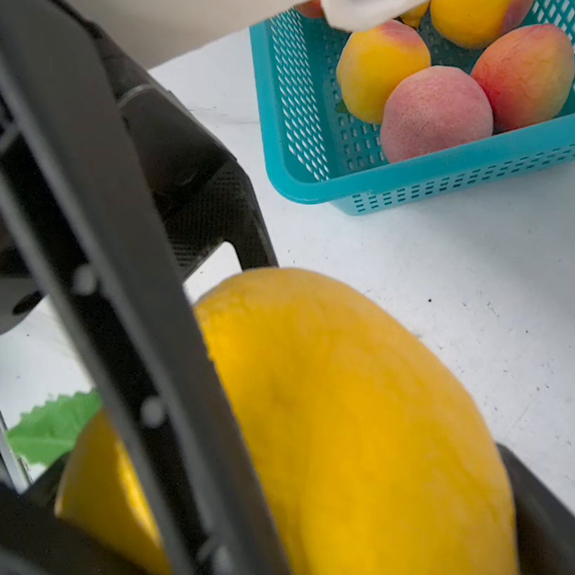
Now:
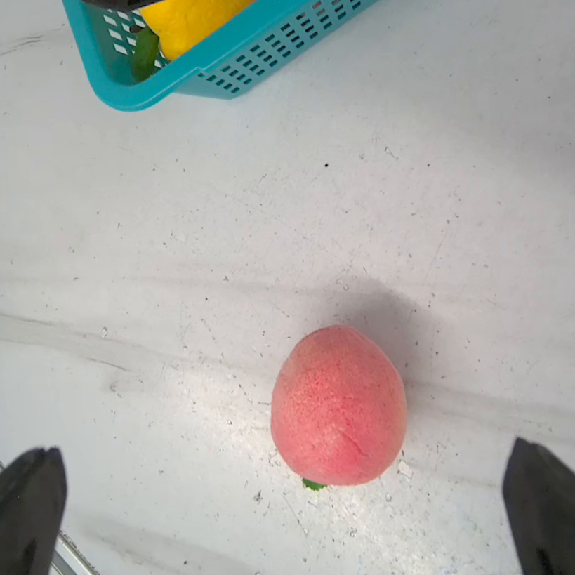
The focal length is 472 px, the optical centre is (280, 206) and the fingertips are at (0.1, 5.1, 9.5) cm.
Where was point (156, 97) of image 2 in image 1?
[325, 200]
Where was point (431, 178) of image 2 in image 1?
[527, 344]
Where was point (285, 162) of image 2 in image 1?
[391, 285]
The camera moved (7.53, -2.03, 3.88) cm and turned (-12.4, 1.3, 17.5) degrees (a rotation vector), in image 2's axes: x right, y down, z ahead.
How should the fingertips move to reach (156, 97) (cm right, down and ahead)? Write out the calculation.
In image 1: (325, 200)
Lens distortion: small
Without the rotation = (325, 200) rotated by (12.4, -1.3, -17.5) degrees = (296, 85)
Shift in x = 296 - 156 = 140 px
Pixels from centre = 296 - 280 = 16 px
Depth = (focal length × move right - pixels from centre × move ahead) / shift = (472 × 7.53 - 16 × 3.88) / 140 = (3554.16 - 62.08) / 140 = 3492.08 / 140 = 24.9 cm
Right of the camera ≈ -6.5 cm
Down from the camera ≈ -5.3 cm
Offset = (right, down, depth) - fingertips = (-6.5, -5.3, 24.9) - (0.1, 5.1, 9.5) = (-6.6, -10.4, 15.4) cm
If I closed now, would that point be between the fingertips? no
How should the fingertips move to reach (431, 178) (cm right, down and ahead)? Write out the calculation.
In image 1: (527, 344)
Lens distortion: small
Without the rotation = (527, 344) rotated by (12.4, -1.3, -17.5) degrees = (522, 163)
Shift in x = 522 - 431 = 91 px
Pixels from centre = 522 - 280 = 242 px
Depth = (focal length × move right - pixels from centre × move ahead) / shift = (472 × 7.53 - 242 × 3.88) / 91 = (3554.16 - 938.96) / 91 = 2615.2 / 91 = 28.7 cm
Right of the camera = (x - centre x) × depth / focal length = (431 - 280) × 28.7 / 472 = 9.2 cm
Down from the camera = (y - centre y) × depth / focal length = (178 - 206) × 28.7 / 472 = -1.7 cm
Offset = (right, down, depth) - fingertips = (9.2, -1.7, 28.7) - (0.1, 5.1, 9.5) = (9.1, -6.8, 19.2) cm
If I closed now, would that point be between the fingertips? no
